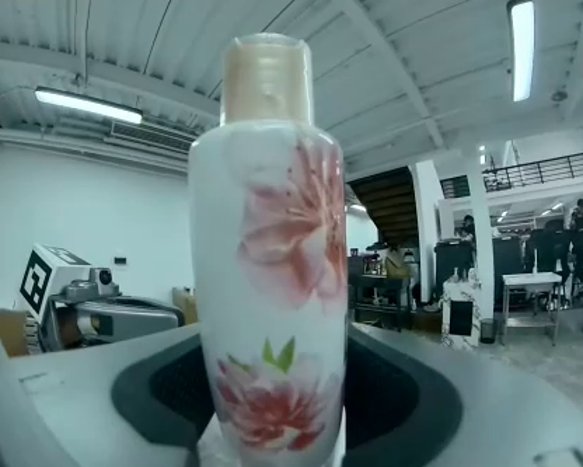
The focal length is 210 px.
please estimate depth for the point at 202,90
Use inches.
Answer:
74.4 in.
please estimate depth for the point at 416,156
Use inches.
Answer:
117.9 in.
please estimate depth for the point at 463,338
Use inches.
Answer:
79.7 in.
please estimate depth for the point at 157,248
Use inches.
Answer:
120.7 in.
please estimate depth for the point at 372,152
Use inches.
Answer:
137.9 in.
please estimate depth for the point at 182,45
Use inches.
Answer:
50.7 in.
